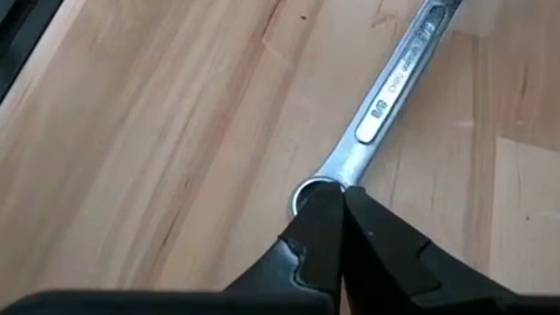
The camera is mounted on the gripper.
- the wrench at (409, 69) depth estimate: 13 centimetres
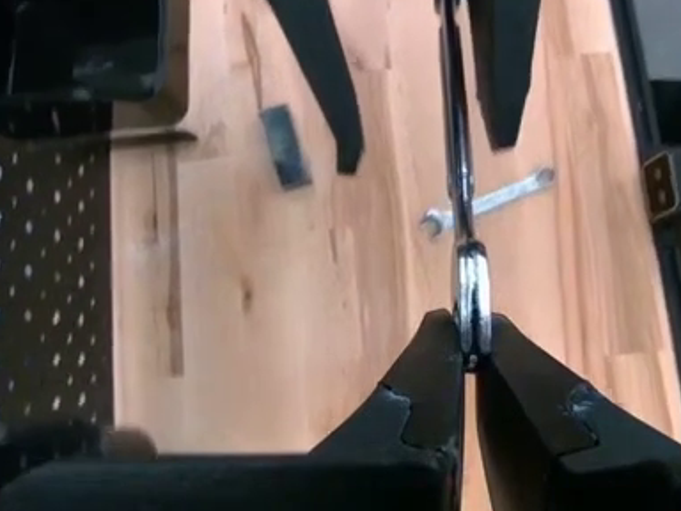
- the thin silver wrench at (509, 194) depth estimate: 43 centimetres
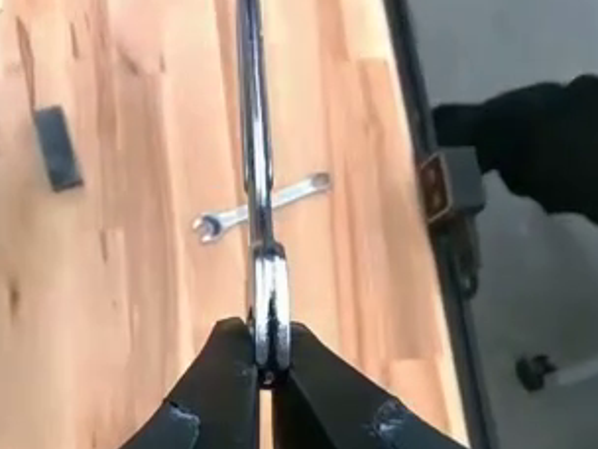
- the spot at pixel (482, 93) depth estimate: 144 centimetres
